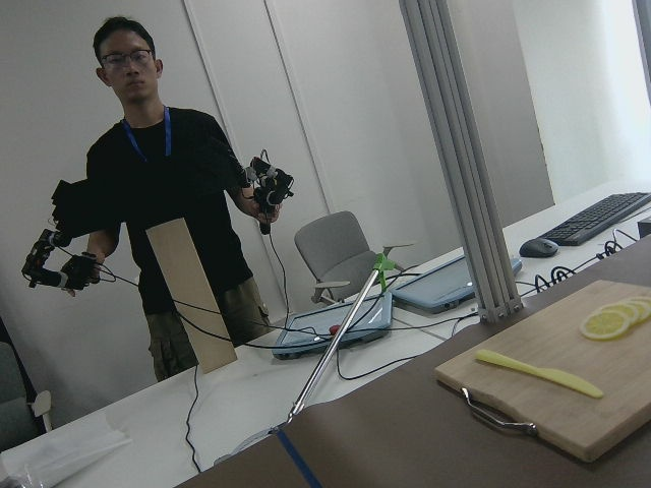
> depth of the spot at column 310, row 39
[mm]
It's roughly 2525 mm from the lens.
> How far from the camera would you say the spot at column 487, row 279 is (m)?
0.723 m from the camera.
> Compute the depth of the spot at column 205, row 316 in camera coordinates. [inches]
About 46.9 in from the camera.
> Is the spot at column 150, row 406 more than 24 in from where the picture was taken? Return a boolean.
true
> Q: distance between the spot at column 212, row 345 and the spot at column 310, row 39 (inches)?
It comes to 75.1 in.
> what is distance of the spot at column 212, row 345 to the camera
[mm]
About 1203 mm.
